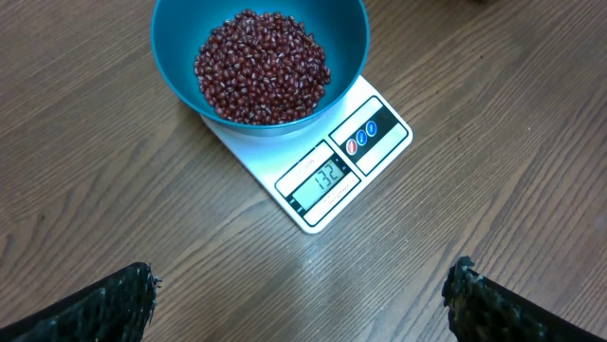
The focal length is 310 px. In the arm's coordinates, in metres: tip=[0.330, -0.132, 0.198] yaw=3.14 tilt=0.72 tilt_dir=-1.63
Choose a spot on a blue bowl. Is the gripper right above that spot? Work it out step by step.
Blue bowl: pixel (186, 18)
Going straight down, the gripper lands at: (291, 264)
Gap right in the picture ≈ -0.096 m
Gap up in the picture ≈ 0.205 m
Picture right, in the arm's axes = (cos(yaw), sin(yaw)) = (cos(3.14), sin(3.14)) = (-1.000, 0.002)
Picture up, in the arm's axes = (-sin(yaw), cos(yaw)) = (-0.002, -1.000)
Move = gap right × picture right + gap up × picture up = -0.096 × (-1.000, 0.002) + 0.205 × (-0.002, -1.000) = (0.096, -0.205) m
Goal = tip + move = (0.330, -0.132) + (0.096, -0.205) = (0.426, -0.337) m
Length of the move = √(0.096² + (-0.205)²) = 0.226 m
Lined up (within 0.02 m)? 0.226 ≥ 0.02, so no
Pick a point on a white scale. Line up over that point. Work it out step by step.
White scale: pixel (315, 165)
Going straight down, the gripper lands at: (291, 264)
Gap right in the picture ≈ 0.021 m
Gap up in the picture ≈ 0.091 m
Picture right, in the arm's axes = (cos(yaw), sin(yaw)) = (cos(3.14), sin(3.14)) = (-1.000, 0.002)
Picture up, in the arm's axes = (-sin(yaw), cos(yaw)) = (-0.002, -1.000)
Move = gap right × picture right + gap up × picture up = 0.021 × (-1.000, 0.002) + 0.091 × (-0.002, -1.000) = (-0.021, -0.091) m
Goal = tip + move = (0.330, -0.132) + (-0.021, -0.091) = (0.309, -0.223) m
Length of the move = √((-0.021)² + (-0.091)²) = 0.093 m
Lined up before moving (within 0.02 m)? 0.093 ≥ 0.02, so no
